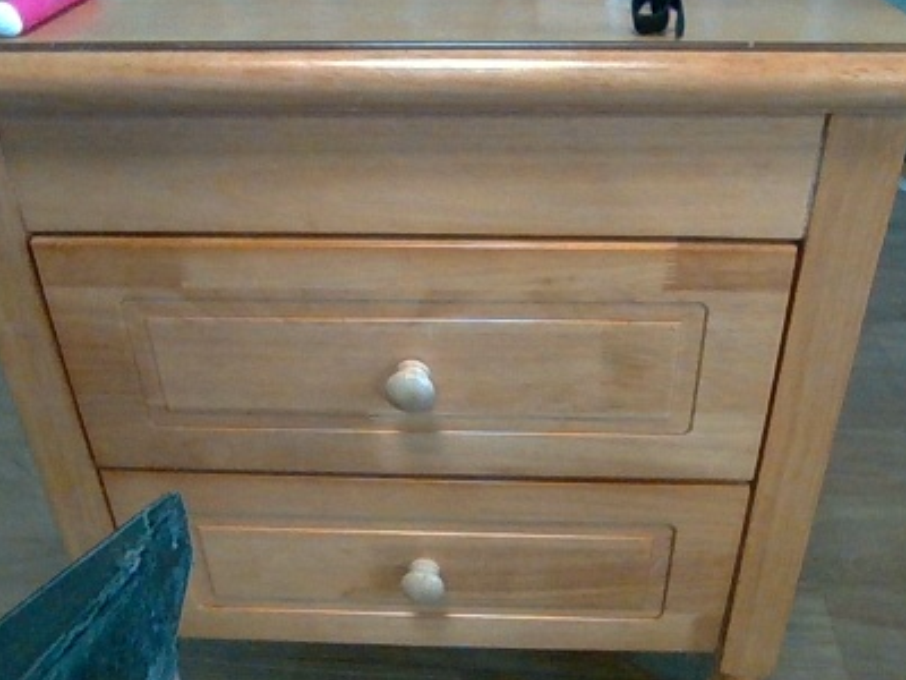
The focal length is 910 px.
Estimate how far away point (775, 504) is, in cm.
51.0
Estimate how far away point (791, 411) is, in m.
0.47
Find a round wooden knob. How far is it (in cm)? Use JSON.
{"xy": [411, 393], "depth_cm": 45.3}
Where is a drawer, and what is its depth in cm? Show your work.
Pixel: (220, 354)
Opposite edges: (62, 351), (776, 362)
Apparent span = sqrt((776 - 62)^2 + (362 - 351)^2) = 714 px
Actual span: about 37.1 cm
Distance from the camera = focal length * actual span / apparent span = 910 * 37.1 / 714 = 47.3 cm
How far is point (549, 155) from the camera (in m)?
0.40
